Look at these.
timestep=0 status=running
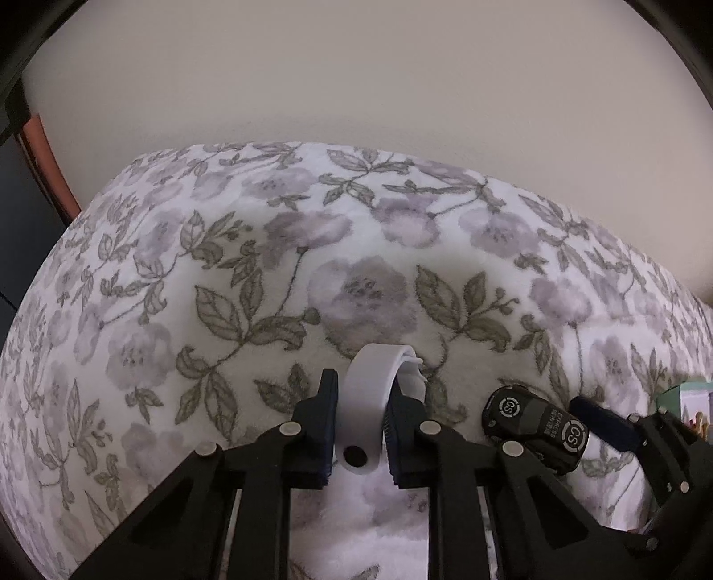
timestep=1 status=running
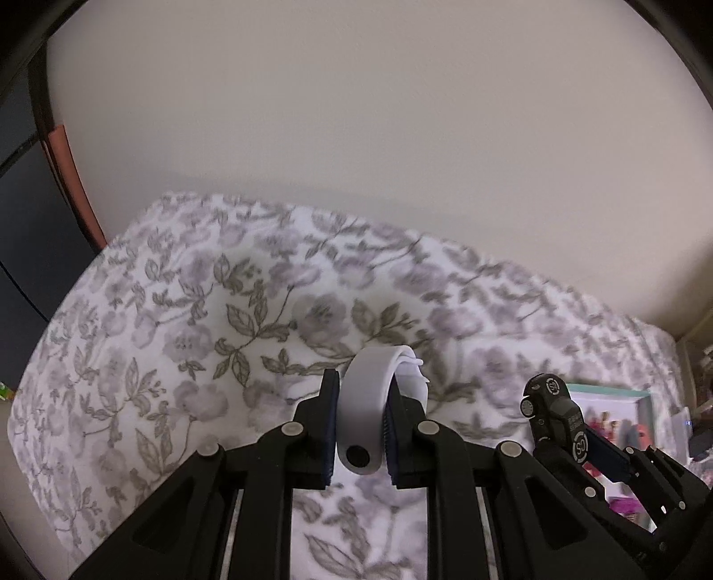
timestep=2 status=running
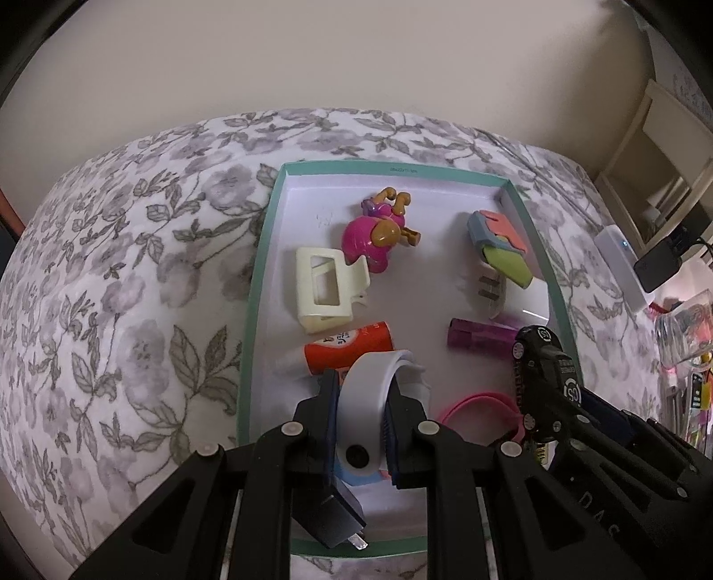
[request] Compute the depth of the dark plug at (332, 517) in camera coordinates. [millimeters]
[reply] 102
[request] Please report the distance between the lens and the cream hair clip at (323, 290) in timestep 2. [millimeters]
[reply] 169
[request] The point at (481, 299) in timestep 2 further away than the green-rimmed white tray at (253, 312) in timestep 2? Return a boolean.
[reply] true
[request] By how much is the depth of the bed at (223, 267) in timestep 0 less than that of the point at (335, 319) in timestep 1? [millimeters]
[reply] 124
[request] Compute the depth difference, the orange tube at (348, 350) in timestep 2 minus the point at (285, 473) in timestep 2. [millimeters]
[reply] 93
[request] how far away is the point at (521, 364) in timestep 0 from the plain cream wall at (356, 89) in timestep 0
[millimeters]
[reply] 309
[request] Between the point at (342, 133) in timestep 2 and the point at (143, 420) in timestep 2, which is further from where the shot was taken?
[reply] point at (342, 133) in timestep 2
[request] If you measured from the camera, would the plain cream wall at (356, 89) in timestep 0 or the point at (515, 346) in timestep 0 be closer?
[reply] point at (515, 346) in timestep 0
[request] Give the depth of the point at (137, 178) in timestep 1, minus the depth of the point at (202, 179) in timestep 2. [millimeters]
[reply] 293
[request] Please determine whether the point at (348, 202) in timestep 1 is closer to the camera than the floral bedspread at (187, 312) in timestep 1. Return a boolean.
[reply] false
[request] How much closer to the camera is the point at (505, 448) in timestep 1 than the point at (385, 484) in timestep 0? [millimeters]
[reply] 50
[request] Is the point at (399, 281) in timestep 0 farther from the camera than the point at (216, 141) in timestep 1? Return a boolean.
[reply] false
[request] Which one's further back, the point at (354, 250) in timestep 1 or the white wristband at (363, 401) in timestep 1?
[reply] point at (354, 250) in timestep 1
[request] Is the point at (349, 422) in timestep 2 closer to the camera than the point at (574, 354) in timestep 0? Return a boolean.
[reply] true
